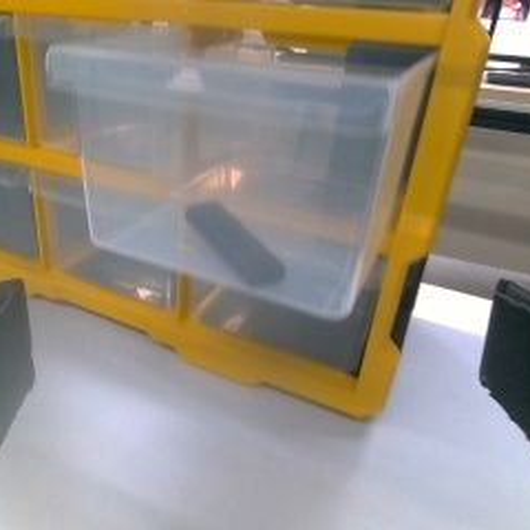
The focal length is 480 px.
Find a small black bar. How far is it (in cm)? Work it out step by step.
Position in the image: (235, 241)
Edges: (192, 203), (273, 284)
Apparent size = sqrt((273 - 192)^2 + (284 - 203)^2) = 115 px
Physical size: about 4.3 cm
Distance from the camera = focal length * physical size / apparent size = 480 * 4.3 / 115 = 17.9 cm
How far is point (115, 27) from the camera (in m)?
0.258
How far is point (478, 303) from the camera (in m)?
0.404
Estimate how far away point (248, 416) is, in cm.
28.0
